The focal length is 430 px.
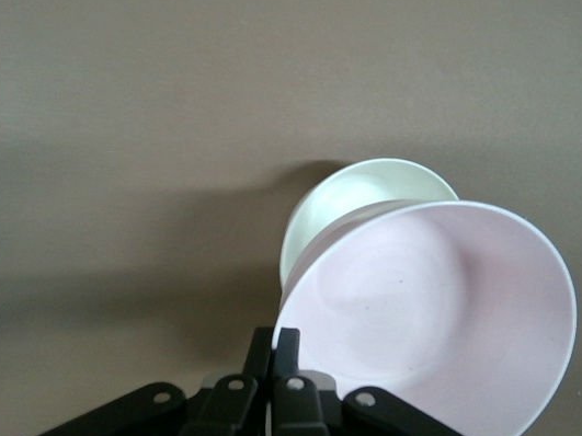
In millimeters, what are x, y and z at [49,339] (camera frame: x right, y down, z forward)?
(-140, 70, 250)

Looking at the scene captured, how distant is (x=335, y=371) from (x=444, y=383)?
5.0cm

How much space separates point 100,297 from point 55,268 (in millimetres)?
29

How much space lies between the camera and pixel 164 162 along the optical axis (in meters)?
0.247

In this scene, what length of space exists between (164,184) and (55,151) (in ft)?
0.197

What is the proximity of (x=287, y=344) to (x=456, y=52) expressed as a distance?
8.92 inches

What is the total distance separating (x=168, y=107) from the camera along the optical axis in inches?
9.52

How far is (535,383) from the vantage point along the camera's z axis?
0.548ft

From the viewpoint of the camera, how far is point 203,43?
0.240 meters

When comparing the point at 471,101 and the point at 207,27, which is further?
the point at 471,101

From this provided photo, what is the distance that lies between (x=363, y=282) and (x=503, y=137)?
17.5 cm

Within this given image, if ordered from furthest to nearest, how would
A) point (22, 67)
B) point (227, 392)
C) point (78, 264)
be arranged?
point (78, 264) > point (22, 67) > point (227, 392)

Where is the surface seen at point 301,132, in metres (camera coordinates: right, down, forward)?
(0.007, -0.053, 0.261)

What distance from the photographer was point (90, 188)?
241mm

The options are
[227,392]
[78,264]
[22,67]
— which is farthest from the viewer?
[78,264]

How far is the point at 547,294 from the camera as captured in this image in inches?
6.44

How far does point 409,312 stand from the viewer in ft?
0.649

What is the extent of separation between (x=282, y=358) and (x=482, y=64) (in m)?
0.244

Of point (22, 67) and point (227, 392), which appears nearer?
point (227, 392)

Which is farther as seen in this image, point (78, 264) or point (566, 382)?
point (566, 382)

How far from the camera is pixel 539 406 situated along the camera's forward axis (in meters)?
0.164

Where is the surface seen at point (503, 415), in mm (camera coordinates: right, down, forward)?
(87, 81, 172)

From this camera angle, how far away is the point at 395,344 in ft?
0.658
